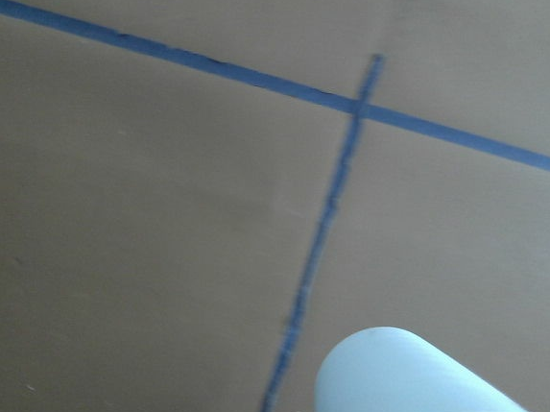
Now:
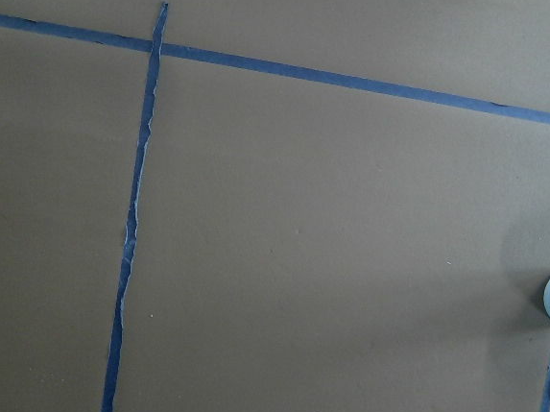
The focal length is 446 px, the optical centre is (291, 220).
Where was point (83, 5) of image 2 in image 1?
[280, 46]
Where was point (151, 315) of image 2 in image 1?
out of view
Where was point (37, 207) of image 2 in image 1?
[195, 282]
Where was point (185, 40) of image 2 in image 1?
[394, 104]
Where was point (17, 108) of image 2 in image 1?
[186, 162]
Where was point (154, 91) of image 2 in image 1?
[347, 162]
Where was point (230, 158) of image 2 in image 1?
[422, 249]
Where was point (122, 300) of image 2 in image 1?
[275, 395]
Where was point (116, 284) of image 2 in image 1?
[271, 377]
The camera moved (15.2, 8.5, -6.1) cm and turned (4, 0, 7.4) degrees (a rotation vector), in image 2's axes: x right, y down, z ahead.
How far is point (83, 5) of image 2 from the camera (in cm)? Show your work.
Match in image 1: (280, 46)
Lens distortion: small
Corrected for the turn = (280, 46) rotated by (-4, 0, -7.4) degrees = (260, 84)
Parallax in x = 260 - 83 = 177 px
Pixels from centre = 260 - 291 = -31 px
Depth = (focal length * move right - pixels from centre * move ahead) / parallax = (446 * 15.2 - (-31) * (-6.1)) / 177 = (6779.2 - 189.1) / 177 = 6590.1 / 177 = 37.2 cm
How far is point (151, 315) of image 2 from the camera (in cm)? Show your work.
Match in image 1: out of view, so can't triangulate
Depth by eye ~ 38.6 cm
